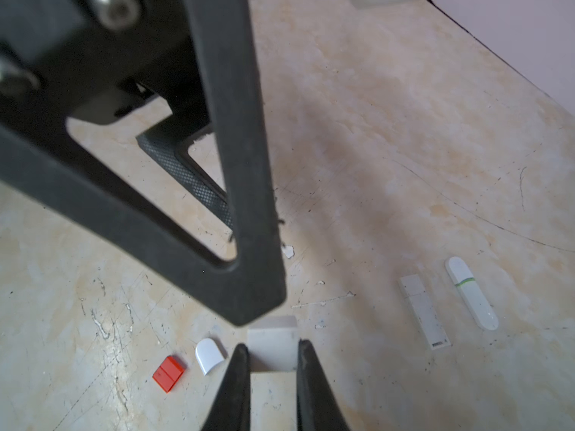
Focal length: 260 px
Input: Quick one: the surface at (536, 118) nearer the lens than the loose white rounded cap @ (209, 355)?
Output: No.
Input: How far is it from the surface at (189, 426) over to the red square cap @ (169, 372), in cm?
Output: As the crow flies, the surface at (189, 426) to the red square cap @ (169, 372) is 3.6 centimetres.
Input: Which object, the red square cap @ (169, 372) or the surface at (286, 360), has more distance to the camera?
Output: For the red square cap @ (169, 372) versus the surface at (286, 360), the deeper object is the red square cap @ (169, 372).
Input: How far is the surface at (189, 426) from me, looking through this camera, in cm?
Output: The surface at (189, 426) lies at roughly 17.9 centimetres from the camera.
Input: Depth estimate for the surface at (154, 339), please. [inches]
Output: The estimated depth of the surface at (154, 339) from the camera is 7.8 inches.
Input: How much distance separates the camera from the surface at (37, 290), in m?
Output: Measured from the camera, the surface at (37, 290) is 0.202 metres away.
